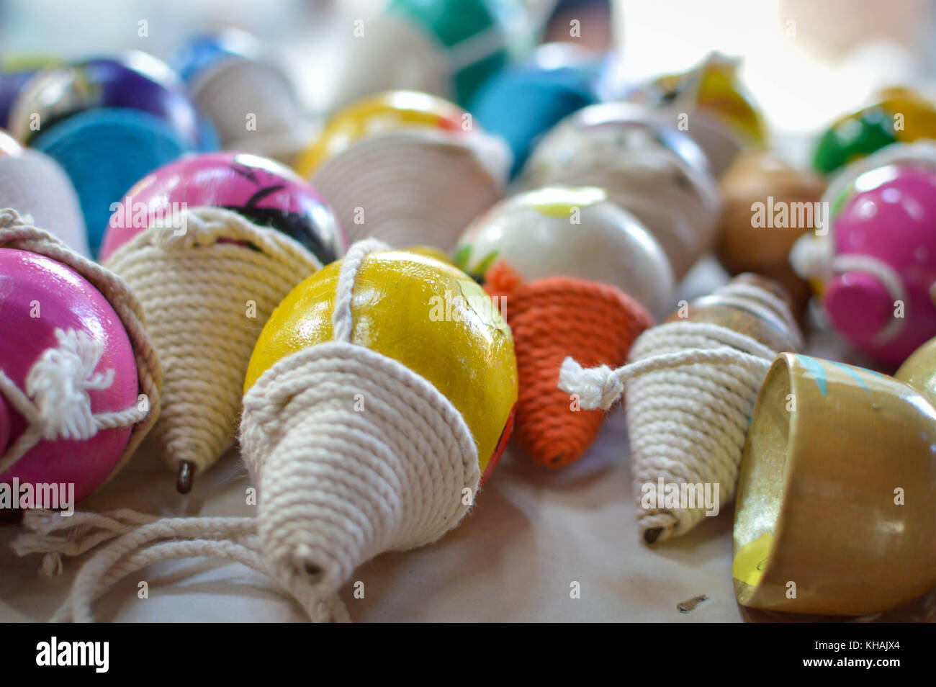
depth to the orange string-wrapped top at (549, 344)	30.7 centimetres.
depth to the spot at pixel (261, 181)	30.9 centimetres.
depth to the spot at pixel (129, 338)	27.5 centimetres.
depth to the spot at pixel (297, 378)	25.3 centimetres.
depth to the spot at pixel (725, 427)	28.2 centimetres.
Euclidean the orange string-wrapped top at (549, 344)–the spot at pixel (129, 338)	9.8 centimetres.
